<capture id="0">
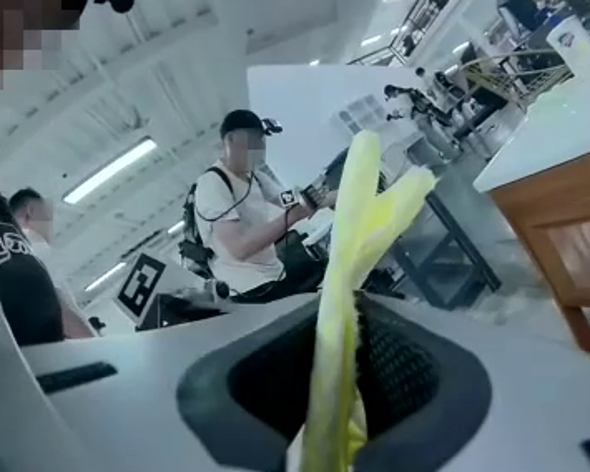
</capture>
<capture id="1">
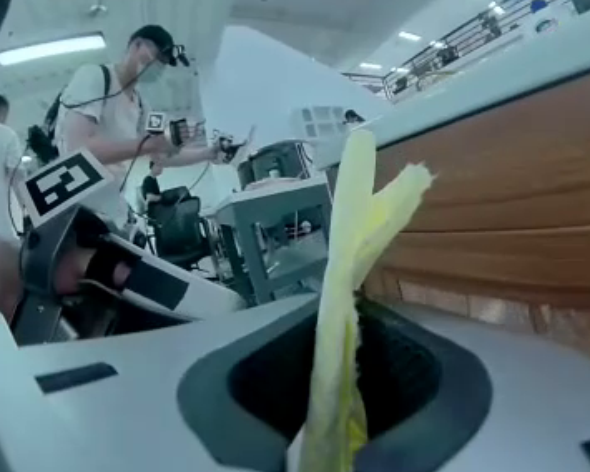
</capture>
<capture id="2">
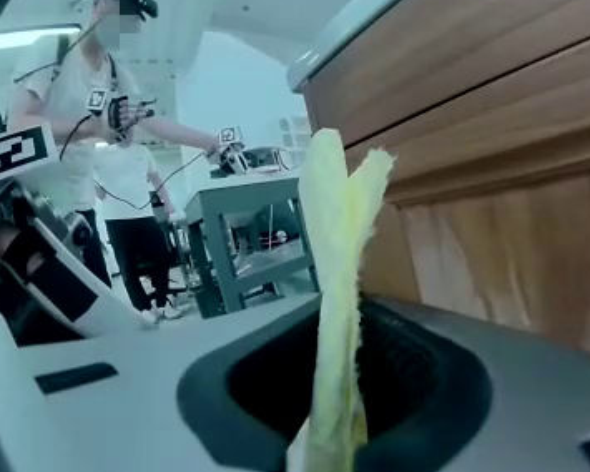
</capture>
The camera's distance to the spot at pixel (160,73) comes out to 282 cm.
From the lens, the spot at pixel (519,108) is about 7 cm away.
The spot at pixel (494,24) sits 6 cm from the camera.
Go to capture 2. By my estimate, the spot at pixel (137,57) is 252 cm from the camera.
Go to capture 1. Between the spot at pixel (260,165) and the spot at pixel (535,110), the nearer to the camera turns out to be the spot at pixel (535,110).
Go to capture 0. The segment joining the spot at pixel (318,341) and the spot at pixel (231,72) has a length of 308 cm.
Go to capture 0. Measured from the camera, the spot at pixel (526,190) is 33 cm away.
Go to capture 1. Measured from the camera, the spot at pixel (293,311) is 10 cm away.
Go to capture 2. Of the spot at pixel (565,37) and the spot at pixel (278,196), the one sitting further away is the spot at pixel (278,196).
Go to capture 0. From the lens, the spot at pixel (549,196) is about 29 cm away.
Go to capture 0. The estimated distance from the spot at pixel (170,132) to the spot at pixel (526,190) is 359 cm.
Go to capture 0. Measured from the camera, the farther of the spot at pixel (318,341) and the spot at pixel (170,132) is the spot at pixel (170,132).
